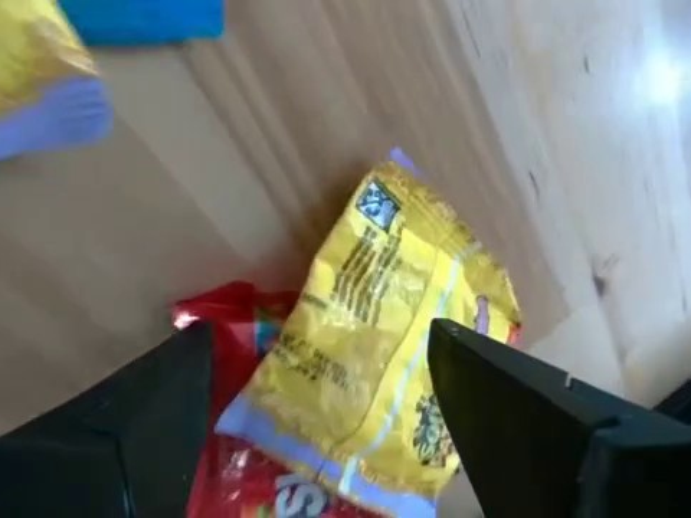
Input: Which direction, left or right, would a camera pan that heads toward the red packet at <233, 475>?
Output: left
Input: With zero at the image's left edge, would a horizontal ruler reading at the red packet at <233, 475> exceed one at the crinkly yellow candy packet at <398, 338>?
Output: no
